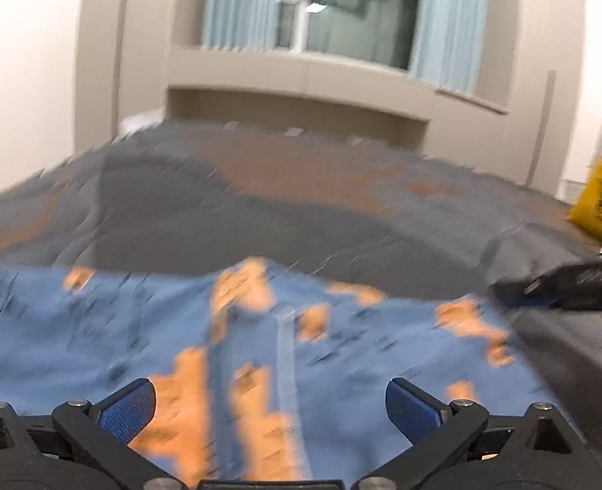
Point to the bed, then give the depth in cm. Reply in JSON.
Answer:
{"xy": [316, 220], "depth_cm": 47.7}

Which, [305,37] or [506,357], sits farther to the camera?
[305,37]

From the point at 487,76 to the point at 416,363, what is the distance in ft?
7.919

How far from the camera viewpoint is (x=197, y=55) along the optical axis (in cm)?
161.8

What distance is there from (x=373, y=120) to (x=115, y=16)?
1604mm

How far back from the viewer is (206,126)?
122.4 cm

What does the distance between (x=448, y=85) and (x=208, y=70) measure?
1.493m

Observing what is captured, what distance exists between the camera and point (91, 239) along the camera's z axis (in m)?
0.333

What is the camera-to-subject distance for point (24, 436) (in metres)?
0.057

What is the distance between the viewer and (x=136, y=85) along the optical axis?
163.9 cm

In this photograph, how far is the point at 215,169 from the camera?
2.122 feet

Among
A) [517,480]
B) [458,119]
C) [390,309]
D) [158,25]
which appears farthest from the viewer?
[458,119]

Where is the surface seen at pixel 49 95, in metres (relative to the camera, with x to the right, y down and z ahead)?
(-1.203, -0.794, 1.399)

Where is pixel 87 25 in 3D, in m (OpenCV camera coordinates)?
(-1.082, -1.226, 1.465)

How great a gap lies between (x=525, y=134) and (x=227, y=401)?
89.59 inches

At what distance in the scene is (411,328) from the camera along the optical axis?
0.799 ft

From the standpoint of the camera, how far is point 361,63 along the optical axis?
7.670 ft

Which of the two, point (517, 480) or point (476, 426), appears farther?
point (476, 426)
